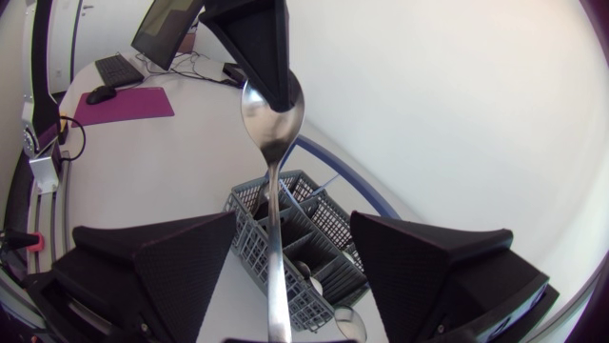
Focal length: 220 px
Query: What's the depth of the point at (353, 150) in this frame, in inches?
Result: The camera is 32.4 inches from the point at (353, 150).
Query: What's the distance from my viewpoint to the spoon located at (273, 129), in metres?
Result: Depth: 0.136 metres.
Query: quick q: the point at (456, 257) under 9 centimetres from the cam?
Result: yes
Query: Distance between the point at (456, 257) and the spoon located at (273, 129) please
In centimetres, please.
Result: Straight line: 11.9 centimetres.
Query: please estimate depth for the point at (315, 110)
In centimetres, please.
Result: Close to 92.2 centimetres.
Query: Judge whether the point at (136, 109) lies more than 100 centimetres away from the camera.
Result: no
